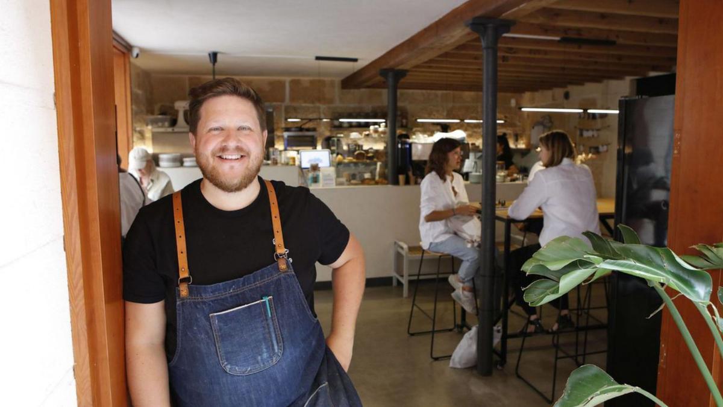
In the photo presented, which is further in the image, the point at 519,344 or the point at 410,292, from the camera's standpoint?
the point at 410,292

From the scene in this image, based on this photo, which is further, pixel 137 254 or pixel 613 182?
pixel 613 182

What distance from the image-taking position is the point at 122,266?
4.45ft

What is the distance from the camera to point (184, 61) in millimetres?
7059

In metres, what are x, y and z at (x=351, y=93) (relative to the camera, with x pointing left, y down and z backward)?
(0.18, -2.00, -9.72)

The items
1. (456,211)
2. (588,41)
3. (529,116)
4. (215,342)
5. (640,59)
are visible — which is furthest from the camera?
(529,116)

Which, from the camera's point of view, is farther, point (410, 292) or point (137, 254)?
point (410, 292)

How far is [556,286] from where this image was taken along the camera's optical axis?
3.74 feet

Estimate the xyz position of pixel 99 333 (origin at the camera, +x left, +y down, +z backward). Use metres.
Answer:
(0.59, 0.29, -1.20)

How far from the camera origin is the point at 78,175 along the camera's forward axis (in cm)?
114

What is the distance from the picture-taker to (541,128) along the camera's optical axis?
10.0m

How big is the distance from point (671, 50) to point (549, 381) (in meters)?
4.41

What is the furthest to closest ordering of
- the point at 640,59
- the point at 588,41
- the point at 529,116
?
the point at 529,116 → the point at 640,59 → the point at 588,41

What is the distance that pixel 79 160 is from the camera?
1.15 metres

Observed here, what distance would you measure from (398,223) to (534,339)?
2.05 meters

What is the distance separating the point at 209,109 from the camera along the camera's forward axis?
4.59 feet

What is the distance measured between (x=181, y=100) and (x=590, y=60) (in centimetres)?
600

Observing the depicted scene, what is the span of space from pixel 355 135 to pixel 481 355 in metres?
6.92

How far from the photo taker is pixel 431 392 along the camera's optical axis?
3.27 m

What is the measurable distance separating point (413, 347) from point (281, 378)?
277 cm

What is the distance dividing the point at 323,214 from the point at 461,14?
9.67 ft

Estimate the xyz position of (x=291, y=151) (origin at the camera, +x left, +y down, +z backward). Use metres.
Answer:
(1.24, -0.92, -9.48)

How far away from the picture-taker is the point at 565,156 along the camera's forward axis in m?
3.53
